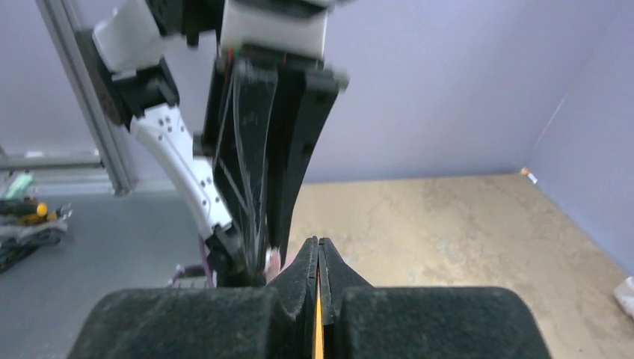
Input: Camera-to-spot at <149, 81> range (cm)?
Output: Approximately 44.4 cm
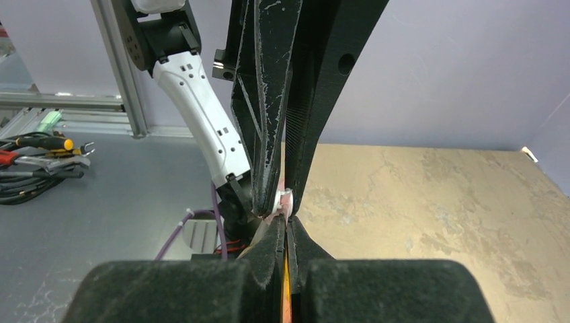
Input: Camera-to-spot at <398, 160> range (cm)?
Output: Approximately 71.6 cm
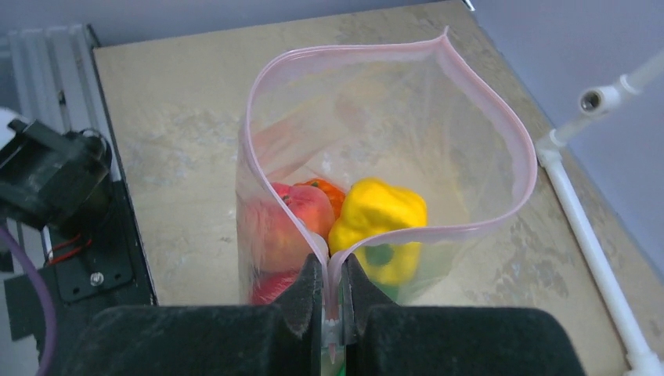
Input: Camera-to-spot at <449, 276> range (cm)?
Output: Approximately 47.5 cm
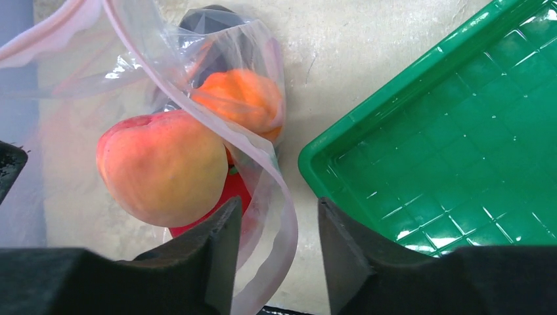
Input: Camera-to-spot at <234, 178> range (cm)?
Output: Approximately 21.3 cm
